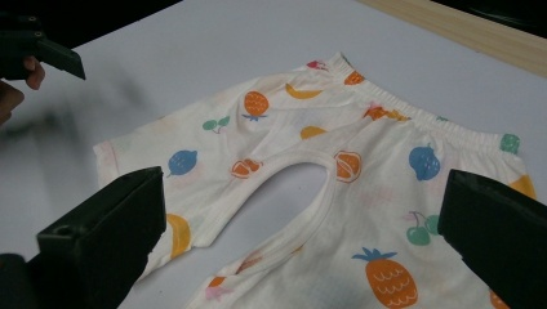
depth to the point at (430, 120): 23.9cm
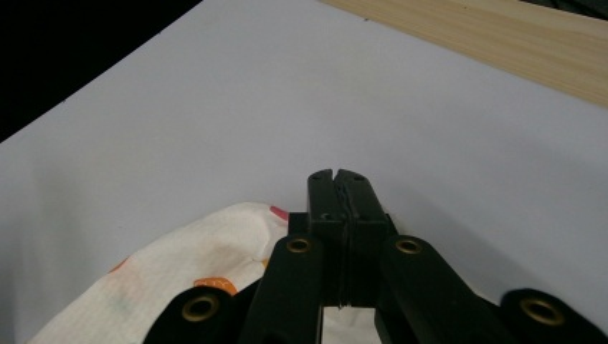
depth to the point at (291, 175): 20.1cm
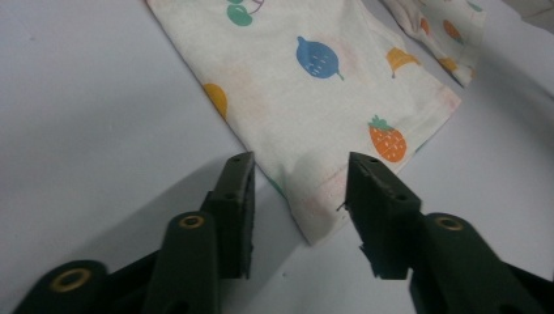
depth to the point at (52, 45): 10.6cm
